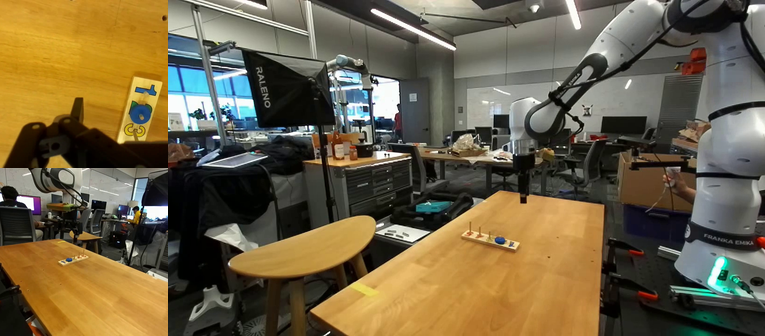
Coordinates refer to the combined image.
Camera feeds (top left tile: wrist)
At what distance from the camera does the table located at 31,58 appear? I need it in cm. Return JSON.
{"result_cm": 32.0}

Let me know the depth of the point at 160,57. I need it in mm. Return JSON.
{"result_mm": 295}

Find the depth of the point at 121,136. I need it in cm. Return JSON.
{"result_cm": 33.9}

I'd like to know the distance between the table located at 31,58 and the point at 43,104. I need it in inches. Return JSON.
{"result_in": 3.5}

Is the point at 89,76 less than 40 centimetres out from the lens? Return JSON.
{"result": true}

